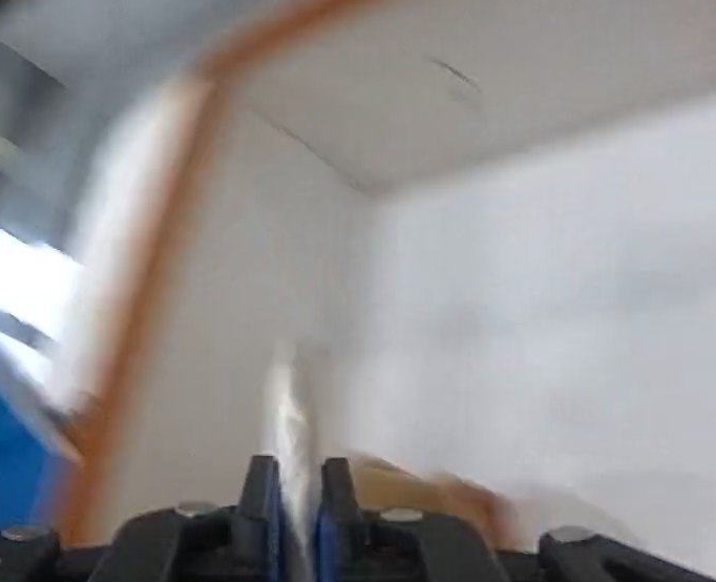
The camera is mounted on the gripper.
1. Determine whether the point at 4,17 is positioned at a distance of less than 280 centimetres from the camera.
Yes
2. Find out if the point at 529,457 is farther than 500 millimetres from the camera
No
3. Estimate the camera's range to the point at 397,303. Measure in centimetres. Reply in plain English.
The point at 397,303 has a depth from the camera of 34.9 centimetres.
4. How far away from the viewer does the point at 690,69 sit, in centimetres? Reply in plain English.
In this image, the depth of the point at 690,69 is roughly 26.3 centimetres.
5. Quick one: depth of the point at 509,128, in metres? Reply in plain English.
Relative to the camera, the point at 509,128 sits at a depth of 0.312 metres.
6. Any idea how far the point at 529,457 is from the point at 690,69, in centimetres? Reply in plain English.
The distance of the point at 529,457 from the point at 690,69 is about 15.2 centimetres.
